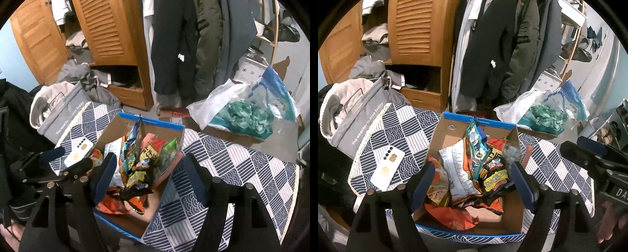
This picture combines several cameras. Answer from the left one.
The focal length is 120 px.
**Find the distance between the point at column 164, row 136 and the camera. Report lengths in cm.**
roughly 39.1 centimetres

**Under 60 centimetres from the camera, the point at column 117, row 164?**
yep

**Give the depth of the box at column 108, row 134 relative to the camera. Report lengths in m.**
roughly 0.368 metres

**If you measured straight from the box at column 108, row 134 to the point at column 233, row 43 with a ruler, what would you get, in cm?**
roughly 54.4 centimetres

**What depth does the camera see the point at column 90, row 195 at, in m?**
roughly 0.063 metres

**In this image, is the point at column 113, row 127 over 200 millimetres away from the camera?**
yep

